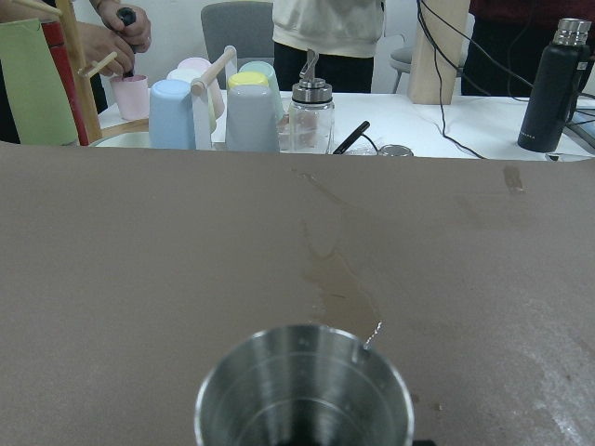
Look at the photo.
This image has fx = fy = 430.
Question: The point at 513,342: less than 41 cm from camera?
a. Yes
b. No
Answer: a

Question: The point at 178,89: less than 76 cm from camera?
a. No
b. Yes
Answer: b

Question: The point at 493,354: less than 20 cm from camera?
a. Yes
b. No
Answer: b

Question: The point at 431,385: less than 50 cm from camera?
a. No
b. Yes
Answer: b

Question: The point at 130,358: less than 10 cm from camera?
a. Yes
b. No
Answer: b

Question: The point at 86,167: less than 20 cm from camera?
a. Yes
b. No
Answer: b

